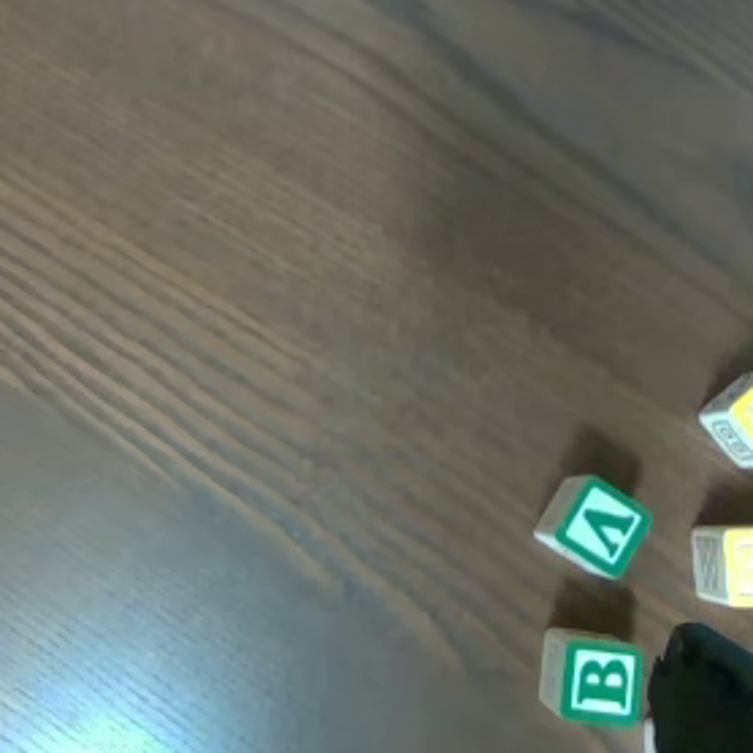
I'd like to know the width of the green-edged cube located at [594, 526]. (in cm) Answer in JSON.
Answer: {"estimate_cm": 3.6}
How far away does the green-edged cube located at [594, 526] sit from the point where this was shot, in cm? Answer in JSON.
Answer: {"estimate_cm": 34.5}
